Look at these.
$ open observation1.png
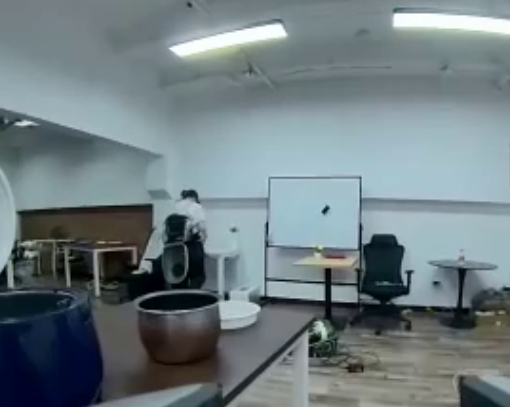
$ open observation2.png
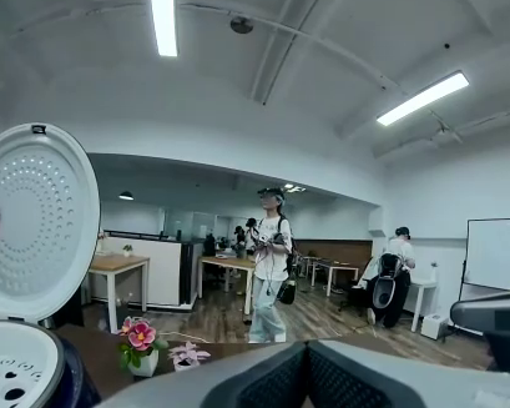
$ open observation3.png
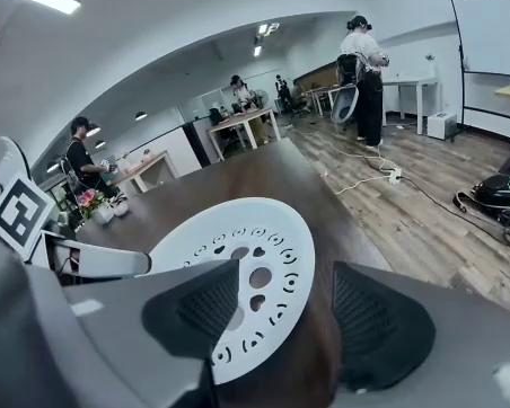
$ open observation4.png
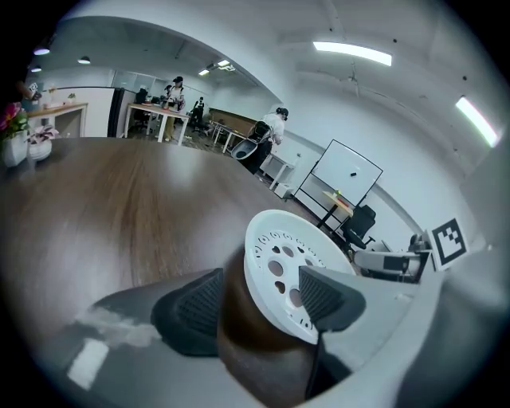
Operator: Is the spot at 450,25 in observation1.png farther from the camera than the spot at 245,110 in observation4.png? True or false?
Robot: false
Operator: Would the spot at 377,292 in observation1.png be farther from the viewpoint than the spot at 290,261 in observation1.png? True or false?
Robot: false
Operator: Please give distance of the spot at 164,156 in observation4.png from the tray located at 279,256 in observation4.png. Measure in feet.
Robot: 1.2ft
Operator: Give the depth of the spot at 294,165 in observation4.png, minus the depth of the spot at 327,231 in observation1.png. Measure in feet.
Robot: -1.8ft
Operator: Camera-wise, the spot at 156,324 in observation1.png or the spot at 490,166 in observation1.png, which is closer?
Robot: the spot at 156,324 in observation1.png
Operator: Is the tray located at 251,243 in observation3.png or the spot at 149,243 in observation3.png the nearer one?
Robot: the tray located at 251,243 in observation3.png
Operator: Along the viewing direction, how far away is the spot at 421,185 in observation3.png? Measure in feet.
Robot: 3.1ft
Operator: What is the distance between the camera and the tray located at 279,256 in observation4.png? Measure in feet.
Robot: 0.6ft
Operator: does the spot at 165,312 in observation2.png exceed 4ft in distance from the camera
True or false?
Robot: true
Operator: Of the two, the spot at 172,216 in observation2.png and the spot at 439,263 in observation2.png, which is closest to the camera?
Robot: the spot at 439,263 in observation2.png
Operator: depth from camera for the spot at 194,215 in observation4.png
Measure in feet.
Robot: 0.6ft
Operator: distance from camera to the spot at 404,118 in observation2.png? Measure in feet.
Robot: 7.6ft
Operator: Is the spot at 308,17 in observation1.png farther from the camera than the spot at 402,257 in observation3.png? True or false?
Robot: true
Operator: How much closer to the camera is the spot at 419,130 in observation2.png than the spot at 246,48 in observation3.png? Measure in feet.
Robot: 6.7ft
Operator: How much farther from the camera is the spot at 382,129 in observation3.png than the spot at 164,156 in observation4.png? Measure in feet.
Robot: 5.6ft
